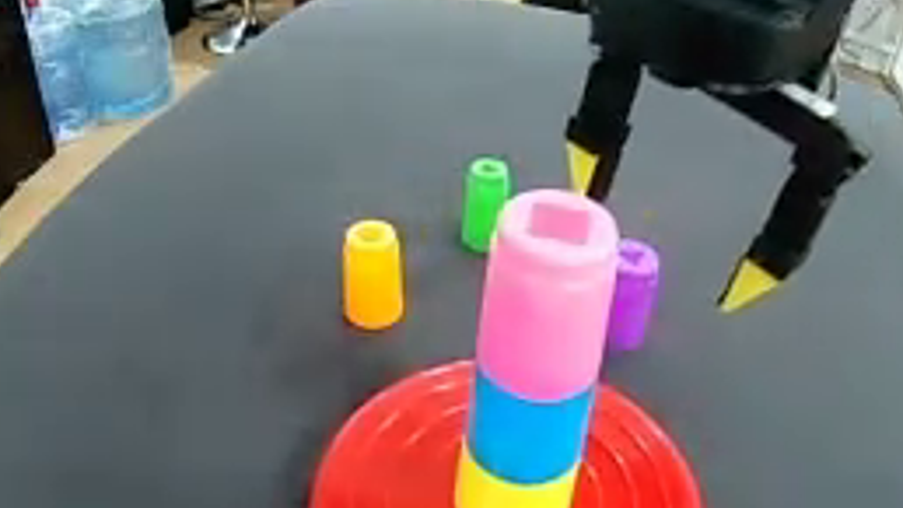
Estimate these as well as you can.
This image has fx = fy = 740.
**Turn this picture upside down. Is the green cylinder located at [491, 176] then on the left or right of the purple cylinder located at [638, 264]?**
right

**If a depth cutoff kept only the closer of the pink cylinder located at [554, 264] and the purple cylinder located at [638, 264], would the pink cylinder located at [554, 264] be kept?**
yes

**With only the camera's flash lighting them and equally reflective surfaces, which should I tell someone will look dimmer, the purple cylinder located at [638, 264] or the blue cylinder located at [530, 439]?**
the purple cylinder

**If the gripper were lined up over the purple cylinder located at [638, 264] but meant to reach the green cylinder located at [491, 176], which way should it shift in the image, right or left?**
left

